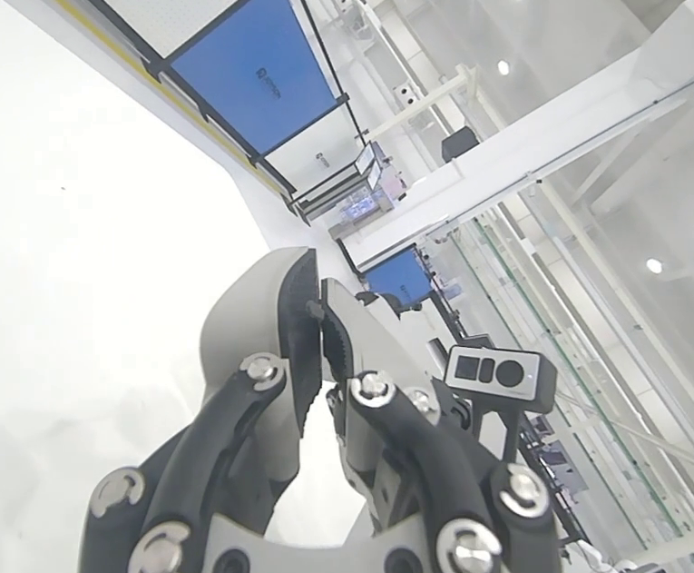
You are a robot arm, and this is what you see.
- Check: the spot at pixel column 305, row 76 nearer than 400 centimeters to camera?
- yes
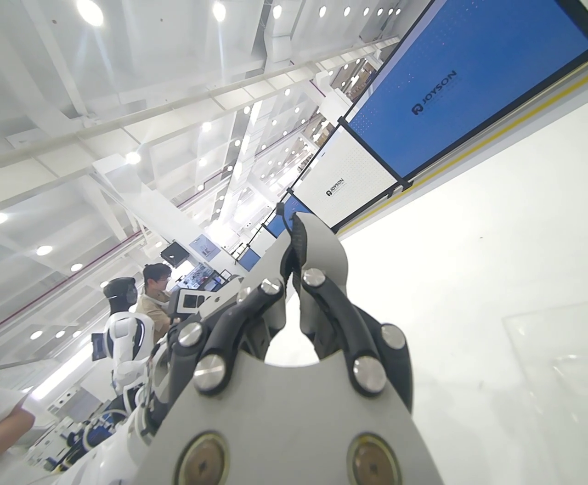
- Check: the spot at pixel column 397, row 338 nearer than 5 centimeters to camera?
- no
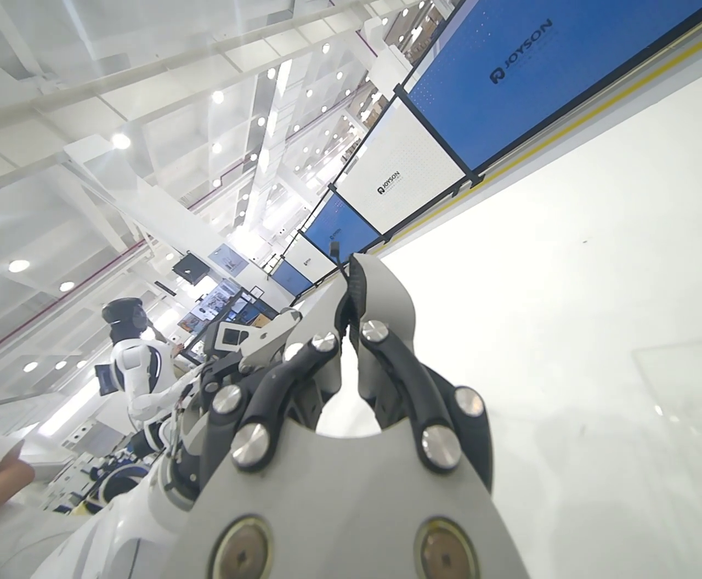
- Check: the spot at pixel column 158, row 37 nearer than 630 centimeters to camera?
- yes
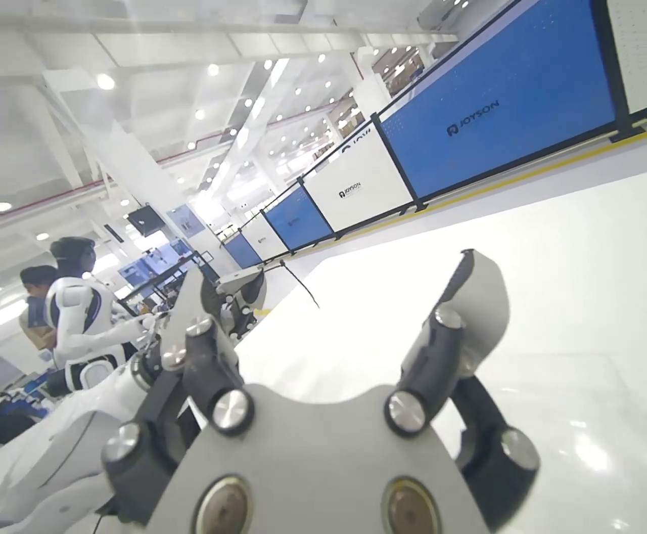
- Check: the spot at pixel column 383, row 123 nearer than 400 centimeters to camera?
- yes
